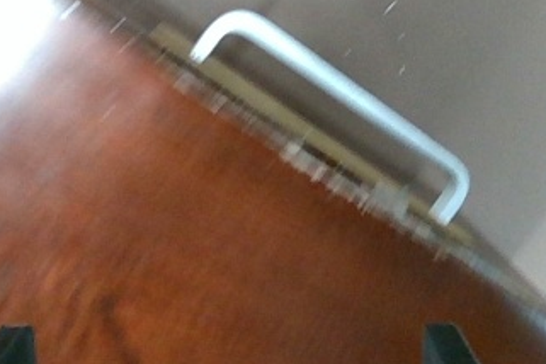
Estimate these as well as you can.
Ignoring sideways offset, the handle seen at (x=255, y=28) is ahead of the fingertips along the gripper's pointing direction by 32.0 centimetres.
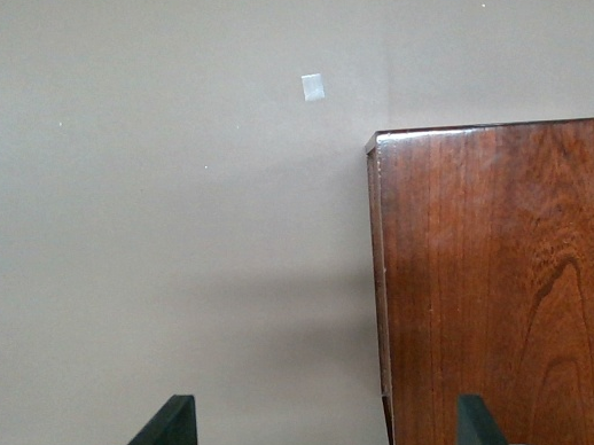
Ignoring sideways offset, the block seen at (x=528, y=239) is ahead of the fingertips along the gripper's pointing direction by 21.0 centimetres.
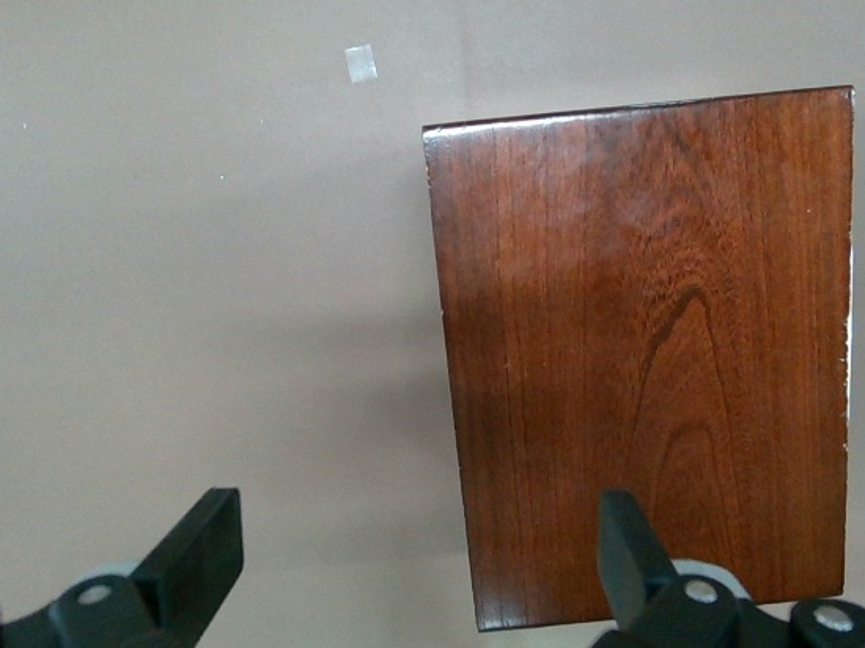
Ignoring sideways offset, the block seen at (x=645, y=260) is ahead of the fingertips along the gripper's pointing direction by 21.4 centimetres.
